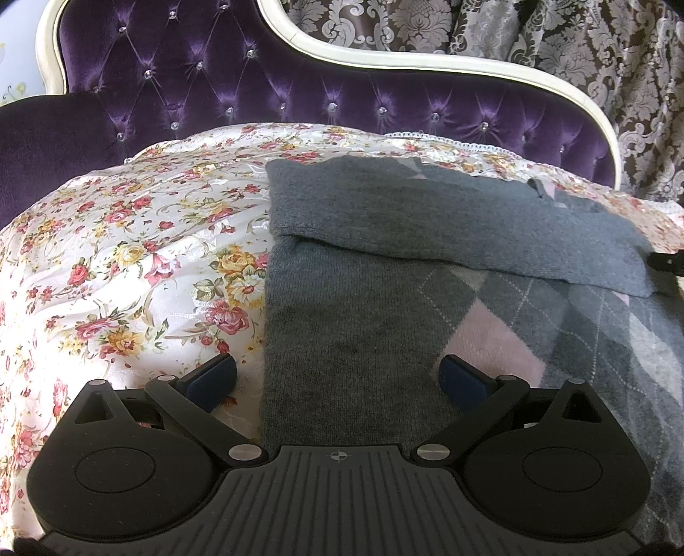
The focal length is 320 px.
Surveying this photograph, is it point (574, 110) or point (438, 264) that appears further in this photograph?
point (574, 110)

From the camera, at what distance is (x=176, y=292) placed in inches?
6.71

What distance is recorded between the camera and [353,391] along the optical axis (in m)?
0.12

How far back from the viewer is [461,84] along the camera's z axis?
47.1cm

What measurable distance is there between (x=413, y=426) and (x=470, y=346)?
0.180 ft

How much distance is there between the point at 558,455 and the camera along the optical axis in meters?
0.05

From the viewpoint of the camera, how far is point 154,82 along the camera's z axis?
0.43 metres

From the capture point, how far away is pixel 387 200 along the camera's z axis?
24.7 centimetres

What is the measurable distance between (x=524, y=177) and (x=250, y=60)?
0.52 metres

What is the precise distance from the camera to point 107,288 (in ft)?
0.57

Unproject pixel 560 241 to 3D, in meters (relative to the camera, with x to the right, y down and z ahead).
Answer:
(0.193, -0.039, 0.225)

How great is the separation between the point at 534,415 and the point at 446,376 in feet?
0.15

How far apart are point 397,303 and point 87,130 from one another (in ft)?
1.87

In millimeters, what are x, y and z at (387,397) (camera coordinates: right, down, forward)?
(20, 45, 123)

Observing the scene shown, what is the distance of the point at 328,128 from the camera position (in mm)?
453

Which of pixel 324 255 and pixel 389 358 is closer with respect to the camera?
pixel 389 358

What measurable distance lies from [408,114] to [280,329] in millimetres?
518

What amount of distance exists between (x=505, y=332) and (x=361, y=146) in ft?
1.15

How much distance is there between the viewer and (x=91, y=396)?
0.07 meters

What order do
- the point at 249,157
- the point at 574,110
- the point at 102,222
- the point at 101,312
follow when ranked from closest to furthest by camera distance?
the point at 101,312
the point at 102,222
the point at 249,157
the point at 574,110

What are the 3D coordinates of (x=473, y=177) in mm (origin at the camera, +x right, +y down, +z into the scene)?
(162, -130, 341)

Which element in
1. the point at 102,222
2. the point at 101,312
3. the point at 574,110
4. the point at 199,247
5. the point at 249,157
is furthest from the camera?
the point at 574,110

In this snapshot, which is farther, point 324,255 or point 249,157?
point 249,157
